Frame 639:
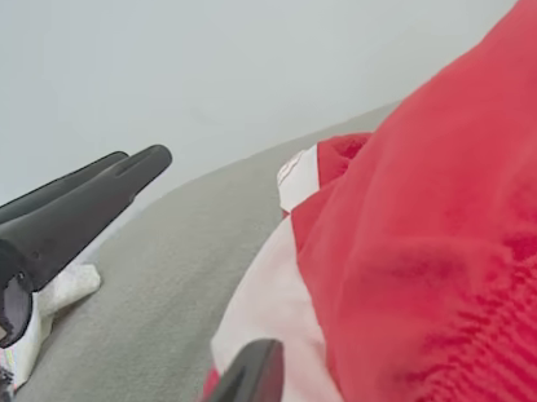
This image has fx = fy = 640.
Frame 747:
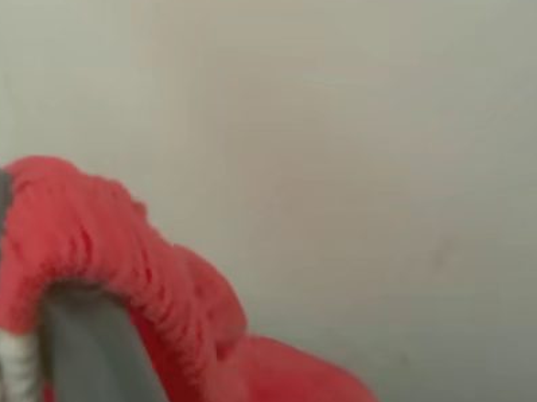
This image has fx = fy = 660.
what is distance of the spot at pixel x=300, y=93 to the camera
14.3 inches
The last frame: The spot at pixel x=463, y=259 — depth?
15.1 inches
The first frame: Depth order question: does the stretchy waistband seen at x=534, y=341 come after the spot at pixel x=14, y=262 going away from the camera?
no
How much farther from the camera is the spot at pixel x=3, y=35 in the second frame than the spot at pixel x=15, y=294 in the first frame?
5.0 inches
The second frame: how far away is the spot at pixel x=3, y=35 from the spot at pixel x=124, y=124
4.2 inches
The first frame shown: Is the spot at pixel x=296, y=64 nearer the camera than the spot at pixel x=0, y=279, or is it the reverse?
the spot at pixel x=0, y=279
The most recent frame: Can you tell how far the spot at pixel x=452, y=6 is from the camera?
12.3 inches
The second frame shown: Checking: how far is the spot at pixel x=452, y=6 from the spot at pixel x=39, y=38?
9.4 inches
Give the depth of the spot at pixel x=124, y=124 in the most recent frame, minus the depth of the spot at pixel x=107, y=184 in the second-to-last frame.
4.2 inches
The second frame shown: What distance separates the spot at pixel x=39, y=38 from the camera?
16.0 inches
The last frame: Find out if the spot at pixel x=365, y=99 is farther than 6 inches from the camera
yes
